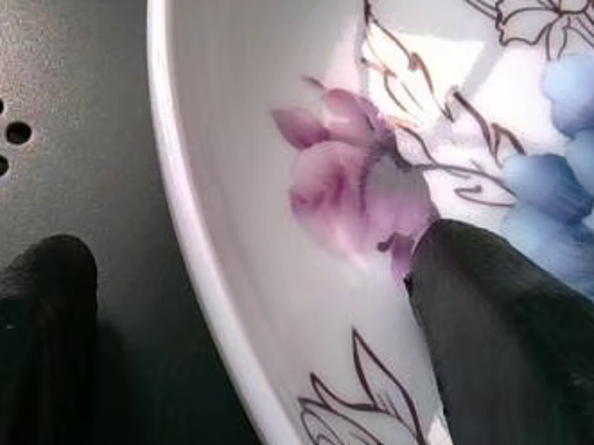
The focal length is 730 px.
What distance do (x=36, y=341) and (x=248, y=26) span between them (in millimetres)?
67

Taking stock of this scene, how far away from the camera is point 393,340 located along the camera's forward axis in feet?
0.366

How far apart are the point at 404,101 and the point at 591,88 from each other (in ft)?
0.115

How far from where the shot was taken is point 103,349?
4.32 inches

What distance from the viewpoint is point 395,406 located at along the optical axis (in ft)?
0.345

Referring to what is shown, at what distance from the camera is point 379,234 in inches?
4.64

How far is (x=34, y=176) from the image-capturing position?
11.8 centimetres

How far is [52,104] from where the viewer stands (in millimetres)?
125

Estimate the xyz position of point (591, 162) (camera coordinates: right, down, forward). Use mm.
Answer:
(50, -10, 132)

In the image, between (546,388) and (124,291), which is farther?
(124,291)

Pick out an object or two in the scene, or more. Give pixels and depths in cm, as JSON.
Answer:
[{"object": "plate", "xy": [483, 52], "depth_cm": 13.8}]

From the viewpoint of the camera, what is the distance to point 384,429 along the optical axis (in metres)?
0.102

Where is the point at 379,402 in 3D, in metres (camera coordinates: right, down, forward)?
(0.011, 0.025, 0.104)

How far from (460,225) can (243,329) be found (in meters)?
0.045

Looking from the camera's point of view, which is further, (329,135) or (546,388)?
(329,135)

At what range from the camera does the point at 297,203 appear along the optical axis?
116 millimetres

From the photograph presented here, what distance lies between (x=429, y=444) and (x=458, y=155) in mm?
49

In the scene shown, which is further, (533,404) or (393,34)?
(393,34)
